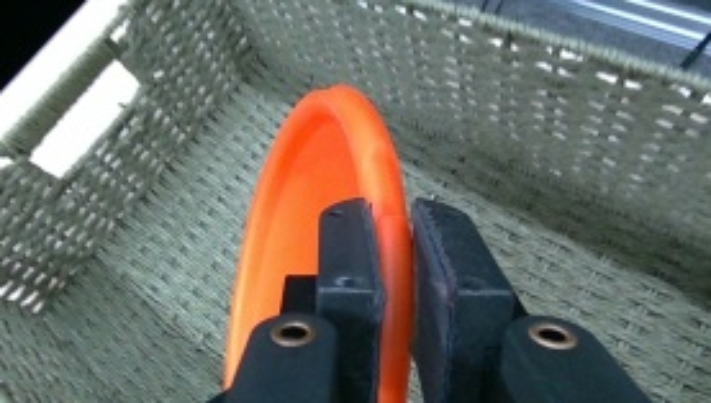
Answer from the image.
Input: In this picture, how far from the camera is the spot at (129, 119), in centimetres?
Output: 36.3 cm
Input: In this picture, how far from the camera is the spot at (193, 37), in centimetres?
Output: 37.5 cm
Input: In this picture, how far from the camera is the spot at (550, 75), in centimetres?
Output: 25.4 cm
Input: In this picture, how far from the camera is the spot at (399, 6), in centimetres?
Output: 27.9 cm
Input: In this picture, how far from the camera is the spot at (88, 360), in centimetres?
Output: 35.6 cm
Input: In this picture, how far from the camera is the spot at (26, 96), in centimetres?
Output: 50.5 cm
